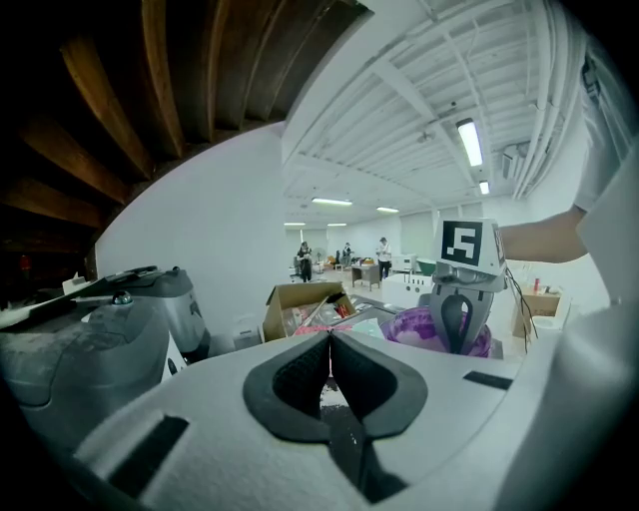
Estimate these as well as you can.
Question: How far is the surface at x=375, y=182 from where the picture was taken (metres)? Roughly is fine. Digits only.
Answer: 3.1

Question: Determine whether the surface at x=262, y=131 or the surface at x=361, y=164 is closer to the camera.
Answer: surface at x=262, y=131

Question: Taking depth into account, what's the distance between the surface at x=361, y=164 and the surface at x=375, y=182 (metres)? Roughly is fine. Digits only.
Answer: 0.8

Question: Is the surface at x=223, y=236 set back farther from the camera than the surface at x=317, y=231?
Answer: No

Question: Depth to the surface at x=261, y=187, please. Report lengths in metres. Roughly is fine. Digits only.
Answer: 1.2

